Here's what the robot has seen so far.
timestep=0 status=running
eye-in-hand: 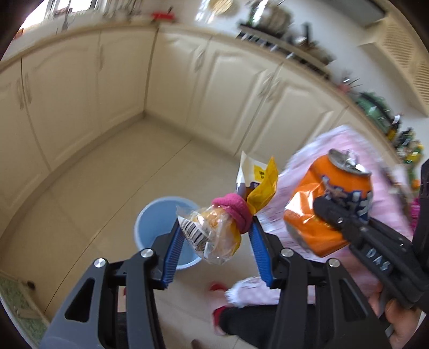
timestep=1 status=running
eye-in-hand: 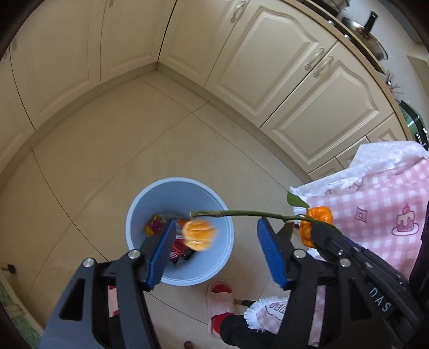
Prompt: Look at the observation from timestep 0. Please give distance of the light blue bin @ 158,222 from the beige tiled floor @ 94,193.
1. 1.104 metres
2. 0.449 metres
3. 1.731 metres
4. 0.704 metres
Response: 2

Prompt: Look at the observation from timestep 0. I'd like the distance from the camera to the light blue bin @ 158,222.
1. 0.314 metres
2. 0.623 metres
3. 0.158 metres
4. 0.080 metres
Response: 2

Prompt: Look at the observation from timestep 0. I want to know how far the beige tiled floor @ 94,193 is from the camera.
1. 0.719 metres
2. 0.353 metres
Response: 1

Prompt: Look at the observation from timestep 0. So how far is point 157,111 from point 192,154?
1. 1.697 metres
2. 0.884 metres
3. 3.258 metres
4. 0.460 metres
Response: 4

